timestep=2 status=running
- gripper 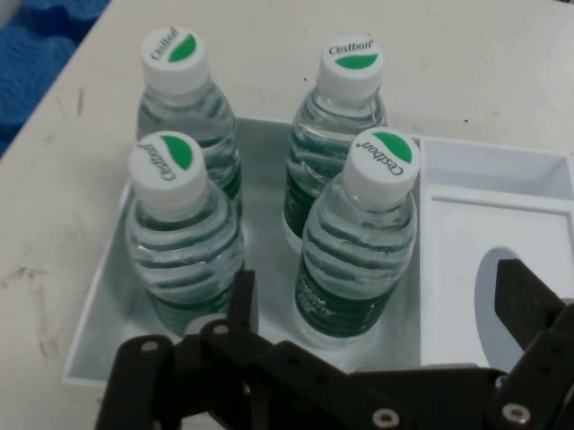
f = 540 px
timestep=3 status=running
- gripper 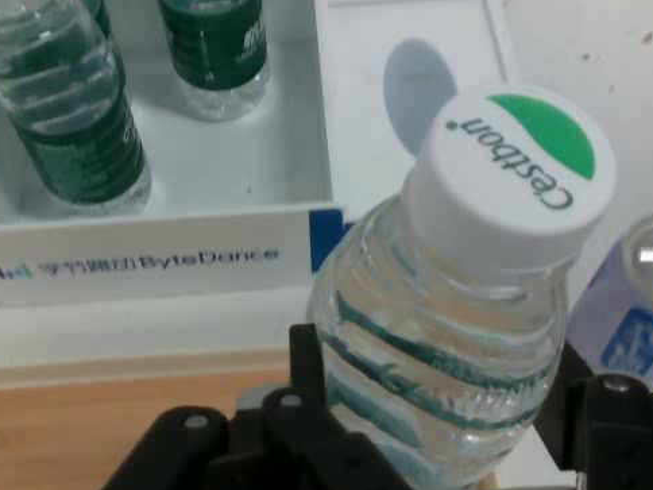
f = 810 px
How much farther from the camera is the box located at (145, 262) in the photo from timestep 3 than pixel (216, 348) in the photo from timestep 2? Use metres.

0.304 metres

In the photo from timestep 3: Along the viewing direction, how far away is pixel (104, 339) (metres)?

0.452 metres

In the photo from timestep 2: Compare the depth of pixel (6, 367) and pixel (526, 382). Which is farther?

pixel (6, 367)

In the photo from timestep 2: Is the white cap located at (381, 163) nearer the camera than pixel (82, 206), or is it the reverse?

the white cap located at (381, 163)

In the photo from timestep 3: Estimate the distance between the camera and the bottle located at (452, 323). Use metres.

0.151 metres

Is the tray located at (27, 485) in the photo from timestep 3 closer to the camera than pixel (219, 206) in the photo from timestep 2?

no

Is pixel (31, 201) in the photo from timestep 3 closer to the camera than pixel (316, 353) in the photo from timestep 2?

no

